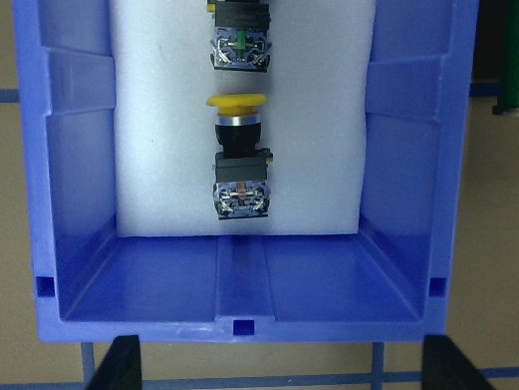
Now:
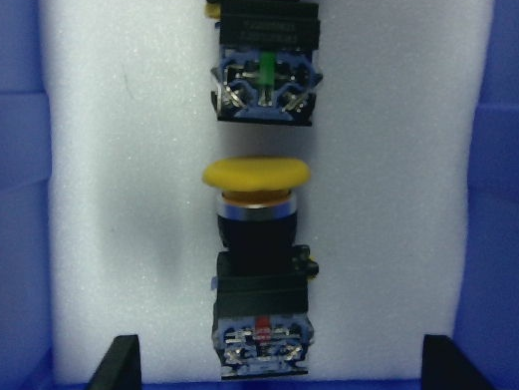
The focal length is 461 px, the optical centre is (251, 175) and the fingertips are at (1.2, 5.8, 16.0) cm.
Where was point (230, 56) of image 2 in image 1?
[220, 33]
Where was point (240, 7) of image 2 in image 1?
[226, 6]
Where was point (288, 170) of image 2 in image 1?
[255, 96]
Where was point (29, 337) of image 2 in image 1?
[102, 206]
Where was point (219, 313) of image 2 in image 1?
[217, 180]
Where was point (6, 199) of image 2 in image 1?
[91, 115]
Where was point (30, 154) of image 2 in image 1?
[104, 91]
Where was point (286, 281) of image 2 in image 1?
[254, 161]
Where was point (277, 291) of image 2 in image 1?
[249, 166]
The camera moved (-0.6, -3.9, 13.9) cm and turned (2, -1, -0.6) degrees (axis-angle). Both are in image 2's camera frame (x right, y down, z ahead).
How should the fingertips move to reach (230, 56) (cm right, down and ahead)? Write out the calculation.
In image 1: (220, 33)
Lens distortion: small
Without the rotation = (220, 33) rotated by (-2, 1, 0.6) degrees = (230, 50)
Shift in y = 50 − 56 = -6 px, too small to triangulate
Depth ≈ 16.5 cm
Right of the camera = (x − centre x) × depth / focal length = (230 − 251) × 16.5 / 461 = -0.8 cm
Down from the camera = (y − centre y) × depth / focal length = (56 − 175) × 16.5 / 461 = -4.3 cm
From the fingertips = (right, down, depth) − fingertips = (-0.8, -4.3, 16.5) − (1.2, 5.8, 16.0) = (-2.0, -10.1, 0.5) cm
Is that point where the fingertips would close? no
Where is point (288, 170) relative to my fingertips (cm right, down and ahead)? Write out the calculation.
In image 1: (255, 96)
Lens distortion: small
Without the rotation = (255, 96) rotated by (-2, 1, 0.6) degrees = (264, 113)
Shift in y = 113 − 170 = -57 px
Pixels from centre = 113 − 175 = -62 px
Depth = (focal length × move down − pixels from centre × move ahead) / shift = (461 × (-3.9) − (-62) × 13.9) / (-57) = (-1797.9 − (-861.8)) / (-57) = -936.1 / (-57) = 16.4 cm
Right of the camera = (x − centre x) × depth / focal length = (288 − 251) × 16.4 / 461 = 1.3 cm
Down from the camera = (y − centre y) × depth / focal length = (170 − 175) × 16.4 / 461 = -0.2 cm
From the fingertips = (right, down, depth) − fingertips = (1.3, -0.2, 16.4) − (1.2, 5.8, 16.0) = (0.1, -6.0, 0.4) cm
Is that point where the fingertips would close? no
